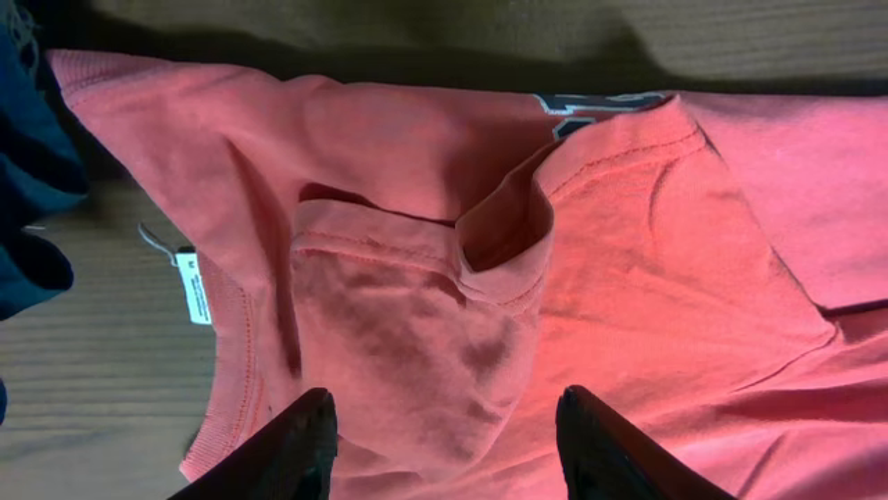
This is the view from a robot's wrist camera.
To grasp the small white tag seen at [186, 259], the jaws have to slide left.
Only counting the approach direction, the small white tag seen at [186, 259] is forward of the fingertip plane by 8.9 centimetres.
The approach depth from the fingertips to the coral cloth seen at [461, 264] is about 7.2 centimetres.
